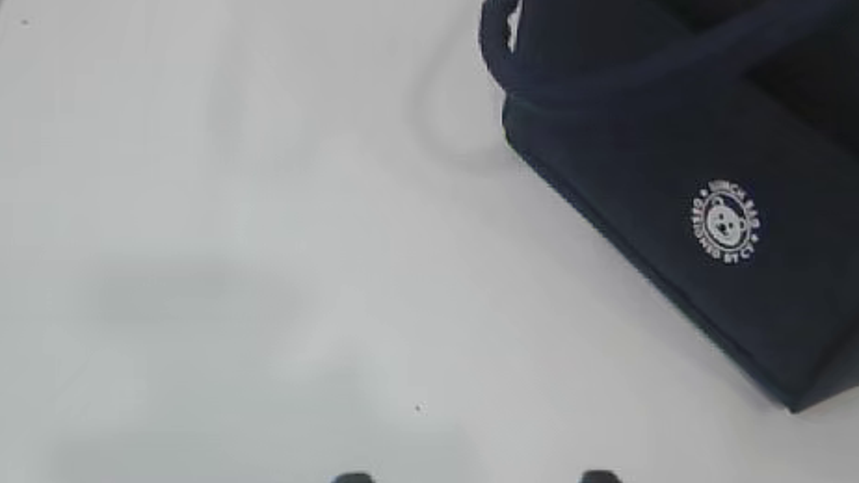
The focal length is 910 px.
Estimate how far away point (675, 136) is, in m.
0.370
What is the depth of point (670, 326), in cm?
42.8
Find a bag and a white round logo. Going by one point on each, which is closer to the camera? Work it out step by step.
Bag: at (781, 84), depth ≈ 31.6 cm
White round logo: at (727, 223), depth ≈ 36.8 cm
Comparison: 31.6 < 36.8
Answer: bag
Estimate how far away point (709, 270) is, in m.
0.391
